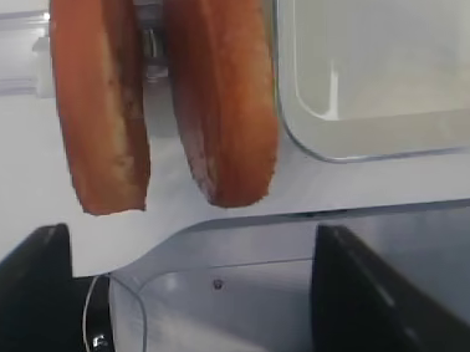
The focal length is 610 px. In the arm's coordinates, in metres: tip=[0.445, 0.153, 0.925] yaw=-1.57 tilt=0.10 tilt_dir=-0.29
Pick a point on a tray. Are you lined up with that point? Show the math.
Tray: at (437, 0)
Where the gripper would land: (181, 115)
Error right in the picture ≈ 0.111 m
Error up in the picture ≈ 0.032 m
Picture right, in the arm's axes = (cos(yaw), sin(yaw)) = (cos(-1.57), sin(-1.57)) = (0.001, -1.000)
Picture up, in the arm's axes = (-sin(yaw), cos(yaw)) = (1.000, 0.001)
Move = error right · picture right + error up · picture up = 0.111 · (0.001, -1.000) + 0.032 · (1.000, 0.001) = (0.032, -0.111) m
Target = tip + move = (0.445, 0.153) + (0.032, -0.111) = (0.477, 0.042) m
Length of the move = √(0.032² + (-0.111)²) = 0.116 m
Lined up (within 0.02 m)? 0.116 ≥ 0.02, so no
